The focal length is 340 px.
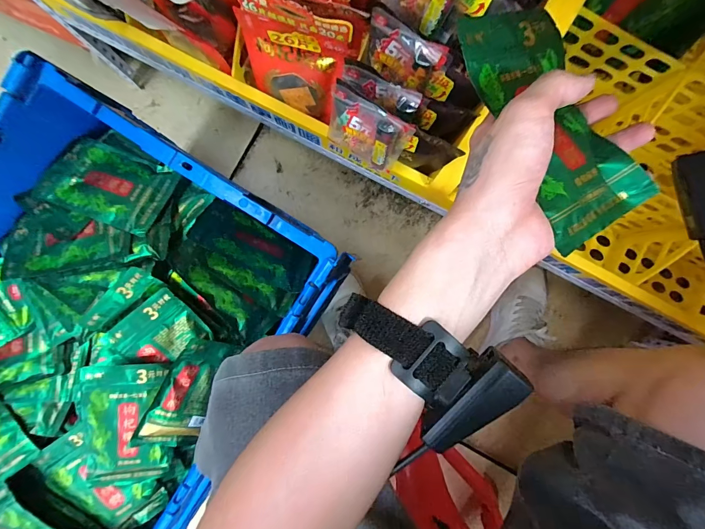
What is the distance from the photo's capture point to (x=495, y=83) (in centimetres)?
21.8

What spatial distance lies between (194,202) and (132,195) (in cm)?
7.2

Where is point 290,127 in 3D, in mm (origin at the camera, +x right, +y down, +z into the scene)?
(-92, -203, 501)

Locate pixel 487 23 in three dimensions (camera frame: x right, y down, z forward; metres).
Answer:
(0.085, -0.152, 0.212)

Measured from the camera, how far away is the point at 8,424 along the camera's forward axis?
0.413 meters

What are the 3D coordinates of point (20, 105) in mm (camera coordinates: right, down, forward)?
(-380, -181, 386)

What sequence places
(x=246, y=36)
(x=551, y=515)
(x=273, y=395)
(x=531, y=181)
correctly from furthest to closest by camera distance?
(x=246, y=36) → (x=551, y=515) → (x=273, y=395) → (x=531, y=181)

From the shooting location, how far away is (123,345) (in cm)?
40.2

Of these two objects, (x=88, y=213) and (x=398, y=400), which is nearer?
(x=398, y=400)

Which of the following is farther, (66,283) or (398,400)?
(66,283)

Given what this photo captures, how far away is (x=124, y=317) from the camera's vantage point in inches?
15.75

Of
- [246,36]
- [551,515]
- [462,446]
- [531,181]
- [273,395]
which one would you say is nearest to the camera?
[531,181]

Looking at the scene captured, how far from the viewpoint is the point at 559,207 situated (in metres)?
0.210

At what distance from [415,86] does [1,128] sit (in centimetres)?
46.7

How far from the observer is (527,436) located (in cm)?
77.9

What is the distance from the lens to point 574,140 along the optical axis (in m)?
0.229

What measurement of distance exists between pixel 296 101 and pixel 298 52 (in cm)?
6.6

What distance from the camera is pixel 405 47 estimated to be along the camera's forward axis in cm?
35.9

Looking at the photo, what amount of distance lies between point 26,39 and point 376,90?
0.909m

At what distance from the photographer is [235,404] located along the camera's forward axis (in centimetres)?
23.7

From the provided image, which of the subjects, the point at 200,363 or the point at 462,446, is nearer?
the point at 200,363

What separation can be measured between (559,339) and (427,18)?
2.456 ft

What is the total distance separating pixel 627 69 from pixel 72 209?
0.704 m
